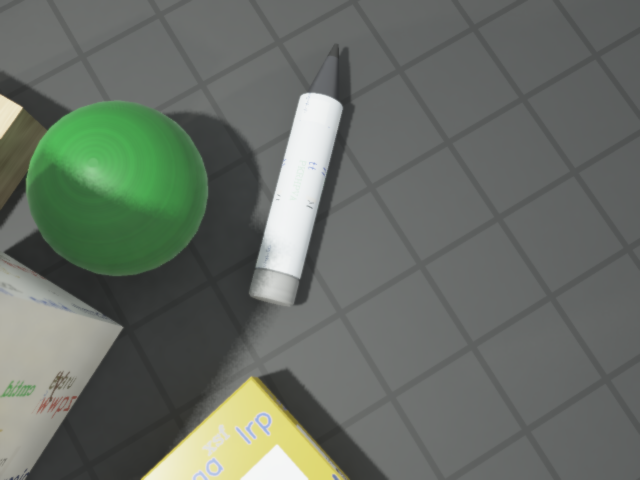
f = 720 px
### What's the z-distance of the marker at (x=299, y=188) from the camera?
Approximately 29.1 centimetres

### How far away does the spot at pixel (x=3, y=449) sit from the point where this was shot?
Approximately 24.6 centimetres

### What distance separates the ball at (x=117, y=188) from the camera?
Approximately 24.3 centimetres

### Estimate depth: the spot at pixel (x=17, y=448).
Approximately 25.8 centimetres

